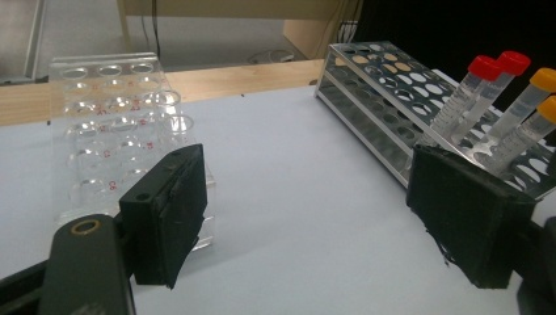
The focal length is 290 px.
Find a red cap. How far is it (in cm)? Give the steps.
Location: (485, 68)
Edge pixels: (474, 61), (498, 74)
Size in pixels = sqrt((498 - 474)**2 + (74 - 61)**2) = 27 px
Actual size ~ 1.9 cm
Distance = focal length * actual size / size in pixels = 290 * 1.9 / 27 = 20.4 cm
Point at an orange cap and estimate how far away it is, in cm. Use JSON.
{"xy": [547, 108], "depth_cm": 19.7}
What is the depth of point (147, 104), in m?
0.205
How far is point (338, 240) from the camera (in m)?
0.235
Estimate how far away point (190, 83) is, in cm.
38.9
